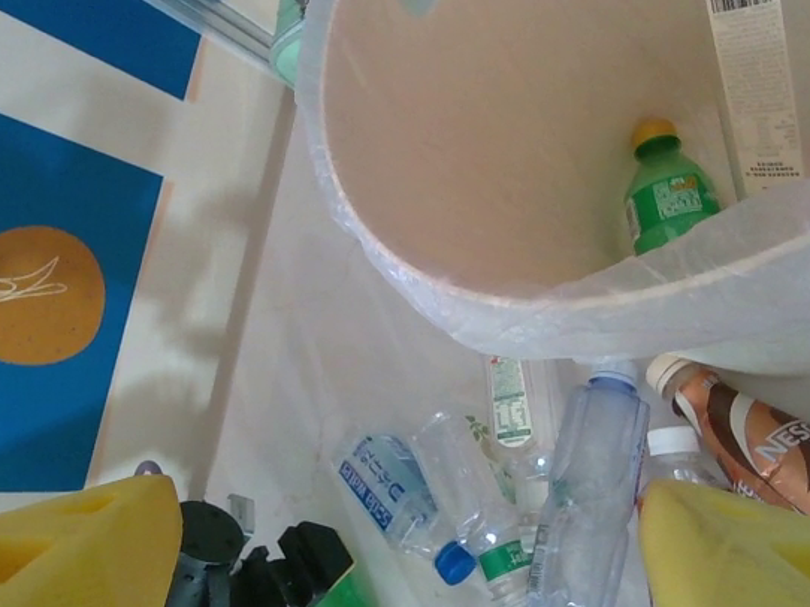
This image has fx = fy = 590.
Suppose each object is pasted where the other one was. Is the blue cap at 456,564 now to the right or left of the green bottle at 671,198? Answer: right
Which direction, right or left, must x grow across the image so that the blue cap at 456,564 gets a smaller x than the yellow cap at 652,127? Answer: right
